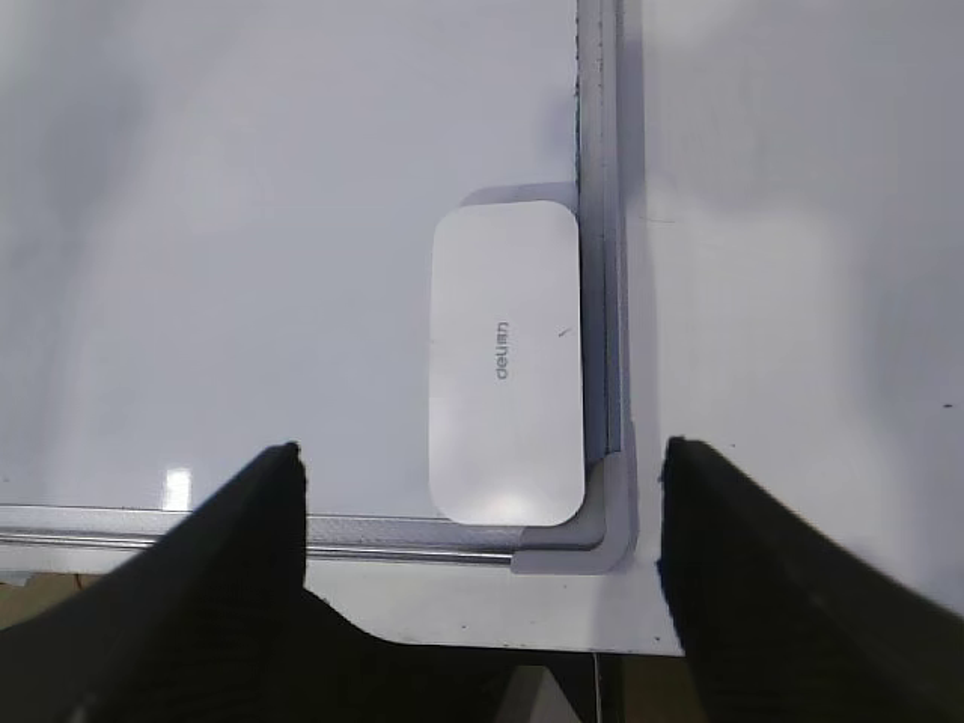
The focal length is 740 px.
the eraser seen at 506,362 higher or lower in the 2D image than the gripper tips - Higher.
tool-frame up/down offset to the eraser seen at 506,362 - 5.7 cm down.
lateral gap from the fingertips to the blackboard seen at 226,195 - 12.1 cm to the left.
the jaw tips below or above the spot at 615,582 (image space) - Above.
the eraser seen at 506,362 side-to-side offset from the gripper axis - 1.4 cm to the right.
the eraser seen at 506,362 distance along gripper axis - 15.9 cm.
